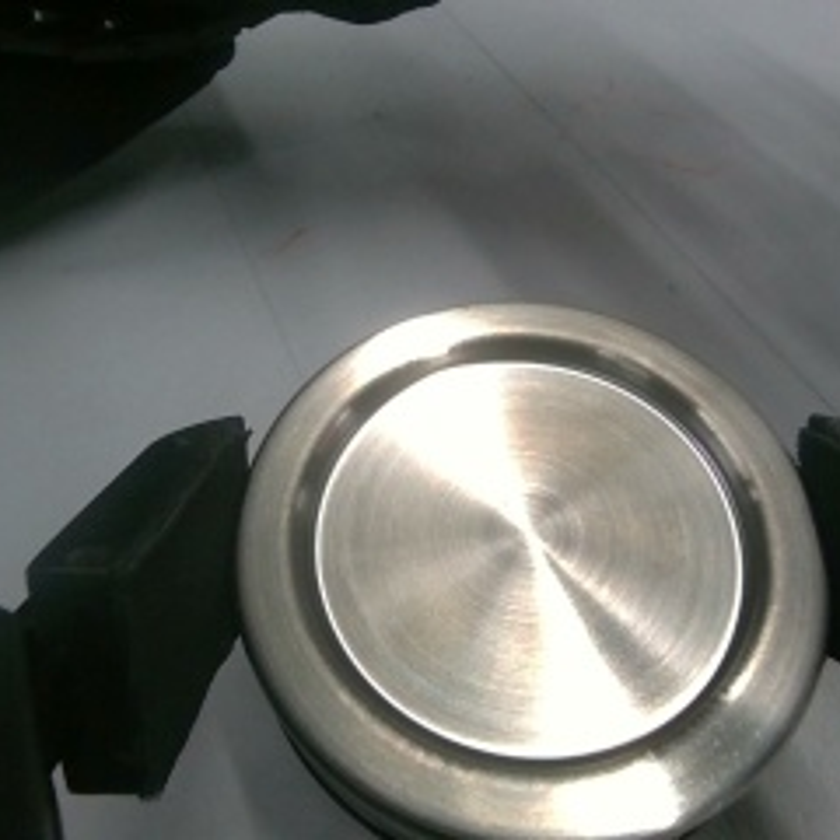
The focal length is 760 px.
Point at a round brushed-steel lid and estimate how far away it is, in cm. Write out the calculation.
Pixel: (533, 589)
Edge pixels: (243, 570), (817, 570)
Apparent span = 817 - 243 = 574 px
Actual span ≈ 5.9 cm
Depth = focal length · actual span / apparent span = 760 · 5.9 / 574 = 7.8 cm
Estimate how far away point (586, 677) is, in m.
0.074
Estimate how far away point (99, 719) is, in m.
0.062
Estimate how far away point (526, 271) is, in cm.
17.4
